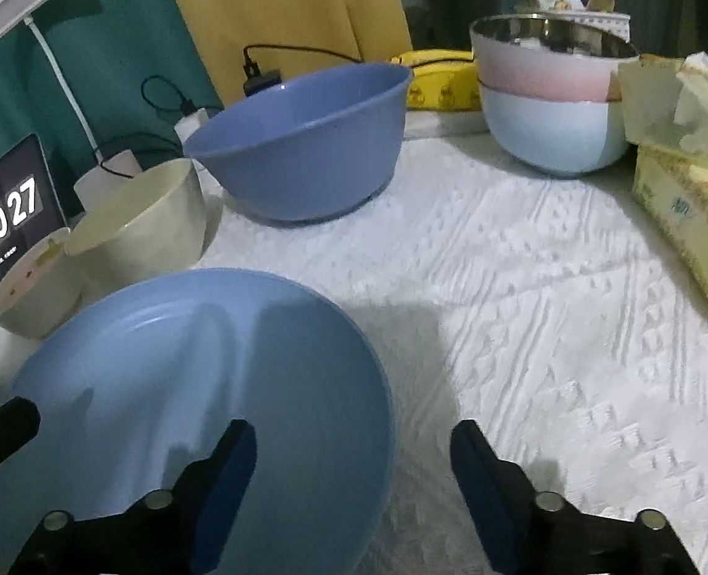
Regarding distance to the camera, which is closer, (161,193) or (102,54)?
(161,193)

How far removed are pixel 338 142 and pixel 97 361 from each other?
174mm

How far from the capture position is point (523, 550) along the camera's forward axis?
57 mm

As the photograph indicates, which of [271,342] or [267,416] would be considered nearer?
[267,416]

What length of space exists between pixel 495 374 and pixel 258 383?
10.1cm

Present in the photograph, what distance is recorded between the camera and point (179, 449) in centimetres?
14.5

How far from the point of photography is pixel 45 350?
5.88 inches

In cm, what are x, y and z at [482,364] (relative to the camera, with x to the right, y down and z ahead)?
(5.4, 3.1, 14.9)

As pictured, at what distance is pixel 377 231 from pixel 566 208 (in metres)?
0.12

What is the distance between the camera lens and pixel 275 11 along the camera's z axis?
30.8 cm

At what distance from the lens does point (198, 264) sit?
10.59 inches

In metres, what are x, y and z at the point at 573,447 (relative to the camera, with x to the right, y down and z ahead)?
(0.080, 0.056, 0.111)

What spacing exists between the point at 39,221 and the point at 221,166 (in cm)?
37.3

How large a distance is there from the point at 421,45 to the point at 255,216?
50.9 centimetres

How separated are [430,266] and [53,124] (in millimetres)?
511

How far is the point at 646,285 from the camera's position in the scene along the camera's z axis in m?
0.15

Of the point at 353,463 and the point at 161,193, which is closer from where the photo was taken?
the point at 353,463

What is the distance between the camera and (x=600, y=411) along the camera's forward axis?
4.62 inches

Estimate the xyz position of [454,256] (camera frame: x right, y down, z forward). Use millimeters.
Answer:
(55, -17, 202)

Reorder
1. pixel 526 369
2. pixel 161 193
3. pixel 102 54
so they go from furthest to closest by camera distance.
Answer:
pixel 102 54, pixel 161 193, pixel 526 369

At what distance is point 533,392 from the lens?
0.13 m

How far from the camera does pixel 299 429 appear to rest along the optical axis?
14.1 centimetres

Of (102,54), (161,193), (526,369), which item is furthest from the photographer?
(102,54)
